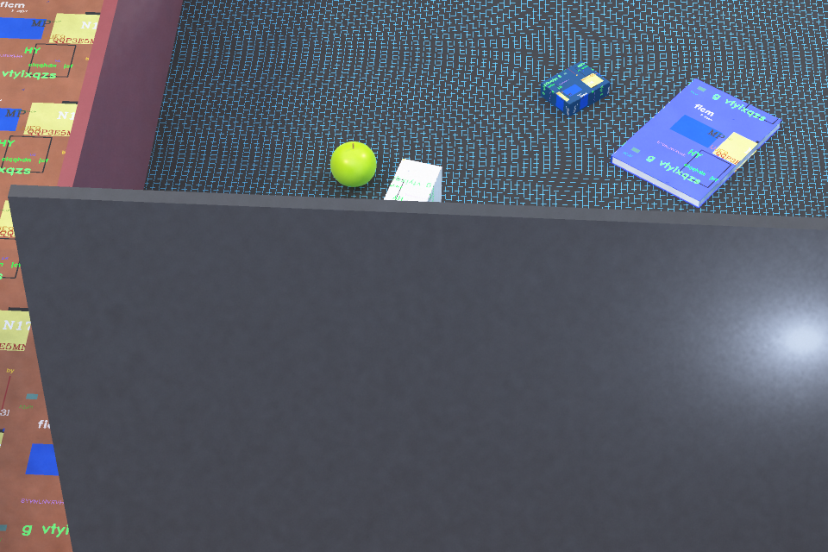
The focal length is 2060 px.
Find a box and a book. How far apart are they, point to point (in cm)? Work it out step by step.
Box: at (574, 89), depth: about 332.7 cm
Book: at (696, 142), depth: about 325.7 cm
Offset across the image: about 20.8 cm
Depth offset = 332.7 - 325.7 = 7.0 cm
Distance = sqrt(offset across the image^2 + depth offset^2) = sqrt(20.8^2 + 7.0^2) = 21.9 cm
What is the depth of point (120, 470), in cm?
271.5
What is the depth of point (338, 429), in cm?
263.3
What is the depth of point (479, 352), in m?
2.51
